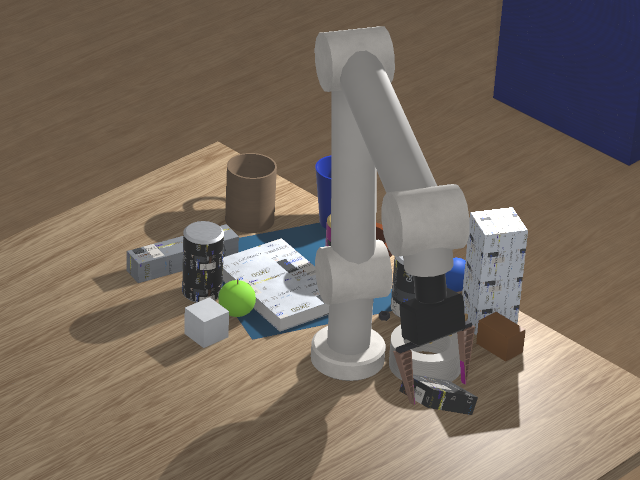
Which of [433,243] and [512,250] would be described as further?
[512,250]

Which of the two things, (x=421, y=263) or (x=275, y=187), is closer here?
(x=421, y=263)

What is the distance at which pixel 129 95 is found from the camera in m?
6.207

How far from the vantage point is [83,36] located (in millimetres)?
6459

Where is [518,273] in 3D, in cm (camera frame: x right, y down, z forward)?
(31.8, 5.4, 391.4)

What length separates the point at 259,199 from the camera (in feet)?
13.603

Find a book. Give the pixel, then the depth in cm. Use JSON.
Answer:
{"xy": [278, 283], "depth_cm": 400.9}

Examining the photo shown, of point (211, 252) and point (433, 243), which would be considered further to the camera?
point (211, 252)

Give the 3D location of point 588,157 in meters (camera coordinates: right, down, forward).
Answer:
(0.665, -0.204, 6.059)

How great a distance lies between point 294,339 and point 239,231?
12.90 inches

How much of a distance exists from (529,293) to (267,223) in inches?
58.01

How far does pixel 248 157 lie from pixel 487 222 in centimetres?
50.8

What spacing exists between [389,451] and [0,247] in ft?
2.701

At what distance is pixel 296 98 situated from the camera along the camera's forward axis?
20.459ft

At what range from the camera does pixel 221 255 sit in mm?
3962

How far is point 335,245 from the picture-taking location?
375.0 centimetres

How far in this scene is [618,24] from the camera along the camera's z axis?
5883 mm

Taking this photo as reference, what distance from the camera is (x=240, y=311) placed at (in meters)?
3.939
